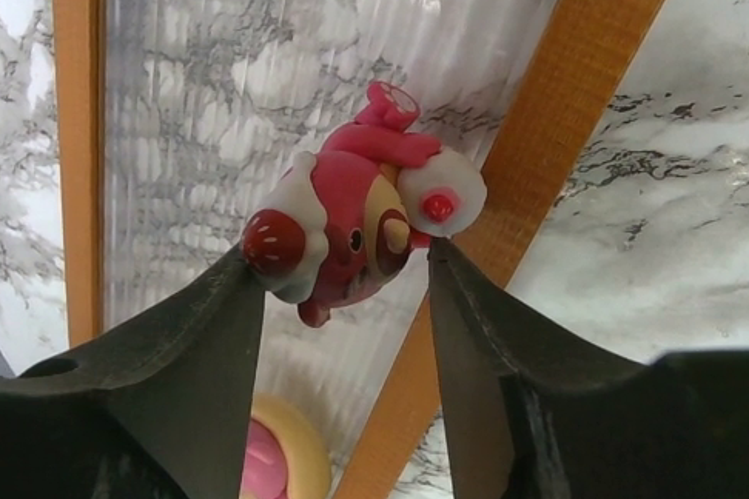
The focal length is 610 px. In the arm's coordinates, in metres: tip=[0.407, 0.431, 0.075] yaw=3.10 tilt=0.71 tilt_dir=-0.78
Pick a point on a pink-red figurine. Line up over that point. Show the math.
Pink-red figurine: pixel (342, 221)
Spot straight below the gripper: (347, 253)
Gap right in the image: about 0.009 m
Gap up in the image: about 0.018 m
Image right, in the arm's axes = (cos(yaw), sin(yaw)) = (cos(3.10), sin(3.10)) = (-0.999, 0.042)
Image up, in the arm's axes = (-sin(yaw), cos(yaw)) = (-0.042, -0.999)
Move = gap right * image right + gap up * image up = 0.009 * (-0.999, 0.042) + 0.018 * (-0.042, -0.999) = (-0.010, -0.018) m
Goal = tip + move = (0.407, 0.431) + (-0.010, -0.018) = (0.397, 0.413) m
Length of the move = sqrt((-0.010)^2 + (-0.018)^2) = 0.021 m
Already lined up (within 0.02 m)? 0.021 >= 0.02, so no
